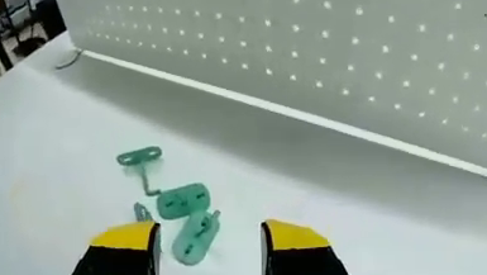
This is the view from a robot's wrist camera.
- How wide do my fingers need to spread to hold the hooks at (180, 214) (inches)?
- 1.0in
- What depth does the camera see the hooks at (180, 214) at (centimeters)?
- 20.3cm
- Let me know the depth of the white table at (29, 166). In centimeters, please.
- 26.1cm
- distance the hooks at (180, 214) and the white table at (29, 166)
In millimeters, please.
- 202mm
